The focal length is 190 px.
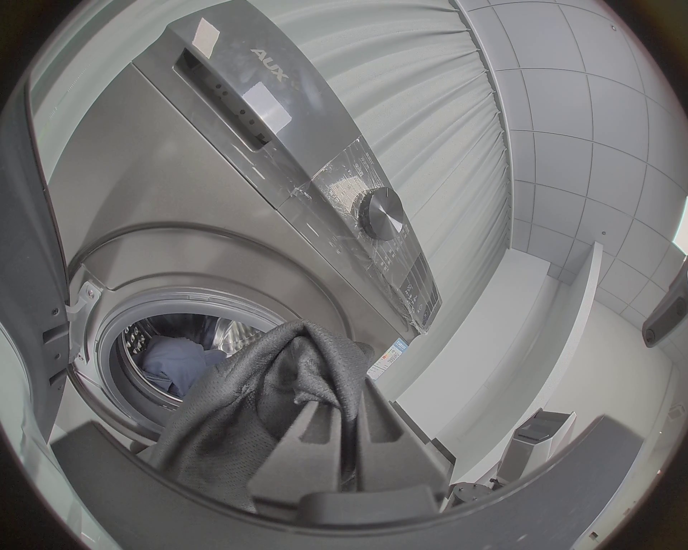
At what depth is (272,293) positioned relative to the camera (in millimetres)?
193

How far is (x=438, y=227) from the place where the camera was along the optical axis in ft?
3.69

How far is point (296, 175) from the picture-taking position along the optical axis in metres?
0.14

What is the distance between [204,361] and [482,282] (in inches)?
104.51

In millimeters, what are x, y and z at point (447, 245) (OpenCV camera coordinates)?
(764, -214, 1252)

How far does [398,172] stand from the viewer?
2.709 ft

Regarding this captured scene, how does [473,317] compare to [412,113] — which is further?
[473,317]

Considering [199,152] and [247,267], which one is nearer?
[199,152]

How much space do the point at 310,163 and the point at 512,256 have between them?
3.23 meters

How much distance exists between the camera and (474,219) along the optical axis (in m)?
1.34

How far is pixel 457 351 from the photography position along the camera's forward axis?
1.98 meters

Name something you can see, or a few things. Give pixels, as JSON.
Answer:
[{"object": "cloth", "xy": [271, 386]}]

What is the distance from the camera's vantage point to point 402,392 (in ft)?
6.76

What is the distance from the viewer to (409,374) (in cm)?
189.7

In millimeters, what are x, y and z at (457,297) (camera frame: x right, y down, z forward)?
(1159, 239, 1706)

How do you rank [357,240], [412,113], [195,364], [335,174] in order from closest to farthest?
[335,174] → [357,240] → [195,364] → [412,113]

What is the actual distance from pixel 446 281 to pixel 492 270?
132.4 centimetres

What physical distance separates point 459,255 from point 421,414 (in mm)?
1880
